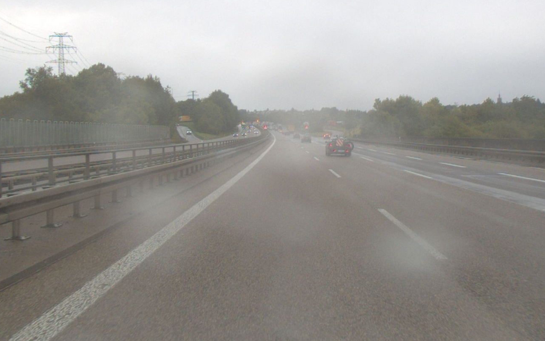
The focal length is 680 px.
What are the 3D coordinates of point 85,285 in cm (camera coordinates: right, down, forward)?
(-196, 115, 738)

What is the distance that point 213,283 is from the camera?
295 inches

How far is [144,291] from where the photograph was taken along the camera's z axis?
7.17 meters

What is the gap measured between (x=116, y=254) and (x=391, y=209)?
7.43 m

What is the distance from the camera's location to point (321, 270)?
26.9 feet

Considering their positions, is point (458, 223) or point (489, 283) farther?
point (458, 223)

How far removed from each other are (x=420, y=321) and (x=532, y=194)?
571 inches

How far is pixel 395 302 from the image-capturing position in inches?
259

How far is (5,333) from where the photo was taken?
5.64 metres

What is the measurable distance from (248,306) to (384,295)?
1.38 meters

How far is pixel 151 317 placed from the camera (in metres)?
6.15

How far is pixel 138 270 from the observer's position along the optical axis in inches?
327

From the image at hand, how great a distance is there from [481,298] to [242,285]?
2.48 metres

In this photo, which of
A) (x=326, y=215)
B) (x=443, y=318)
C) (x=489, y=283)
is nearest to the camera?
(x=443, y=318)

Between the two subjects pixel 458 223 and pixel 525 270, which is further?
pixel 458 223

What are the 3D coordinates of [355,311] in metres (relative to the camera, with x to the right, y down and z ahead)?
(0.76, 1.23, 6.29)

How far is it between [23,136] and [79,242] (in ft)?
199

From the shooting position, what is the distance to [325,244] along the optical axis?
999 centimetres

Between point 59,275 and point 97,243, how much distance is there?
7.53 feet

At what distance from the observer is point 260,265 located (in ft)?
27.7

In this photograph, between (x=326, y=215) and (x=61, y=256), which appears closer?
(x=61, y=256)

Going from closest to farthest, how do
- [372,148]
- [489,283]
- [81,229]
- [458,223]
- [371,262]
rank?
[489,283], [371,262], [81,229], [458,223], [372,148]

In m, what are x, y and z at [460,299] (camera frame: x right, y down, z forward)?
(1.85, 1.21, 6.74)
